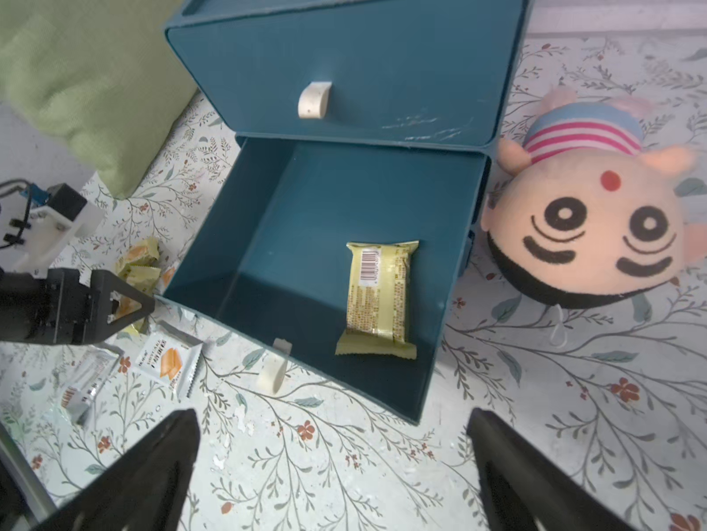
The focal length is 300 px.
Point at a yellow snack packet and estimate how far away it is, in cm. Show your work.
Pixel: (375, 334)
Endpoints: (375, 353), (377, 244)
Size in the image = √((377 − 375)² + (353 − 244)²) = 109 px
True size ≈ 7.6 cm
Distance from the camera = focal length × true size / size in the image = 300 × 7.6 / 109 = 20.9 cm
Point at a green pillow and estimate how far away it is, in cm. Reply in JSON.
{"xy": [81, 63], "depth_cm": 40.7}
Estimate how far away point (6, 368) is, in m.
0.419
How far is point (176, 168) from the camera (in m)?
0.507
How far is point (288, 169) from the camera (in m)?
0.298
